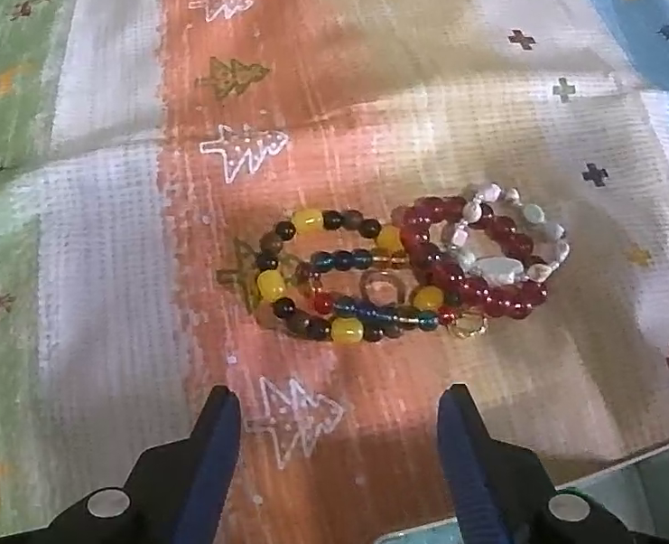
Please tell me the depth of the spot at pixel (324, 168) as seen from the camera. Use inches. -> It's about 10.8in away.
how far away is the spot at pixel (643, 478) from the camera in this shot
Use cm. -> The spot at pixel (643, 478) sits about 20.0cm away.
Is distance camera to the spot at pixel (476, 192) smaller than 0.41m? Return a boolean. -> true
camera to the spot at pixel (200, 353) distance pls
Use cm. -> Roughly 22.8cm.
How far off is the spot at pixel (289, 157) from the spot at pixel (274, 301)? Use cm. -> Close to 7.4cm.
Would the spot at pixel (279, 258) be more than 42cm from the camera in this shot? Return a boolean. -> false
